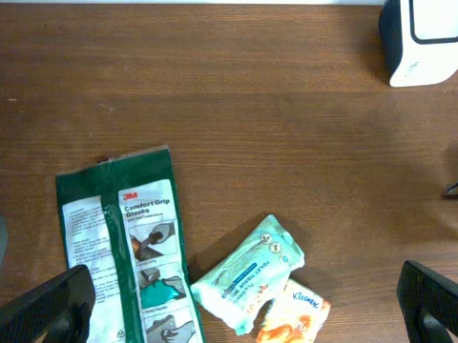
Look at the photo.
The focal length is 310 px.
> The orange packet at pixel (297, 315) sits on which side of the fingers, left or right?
Looks like right.
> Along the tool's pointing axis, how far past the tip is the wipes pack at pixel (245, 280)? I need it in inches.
Close to 6.6 inches.
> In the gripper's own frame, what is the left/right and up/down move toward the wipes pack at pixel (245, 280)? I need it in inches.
The alignment correction needed for the wipes pack at pixel (245, 280) in the gripper's own frame is 0.1 inches to the left and 6.6 inches down.
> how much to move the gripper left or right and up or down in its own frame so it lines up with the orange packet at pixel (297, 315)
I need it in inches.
Move 2.0 inches to the right and 8.1 inches down.
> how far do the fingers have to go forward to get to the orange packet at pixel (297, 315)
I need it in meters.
Roughly 0.154 meters.
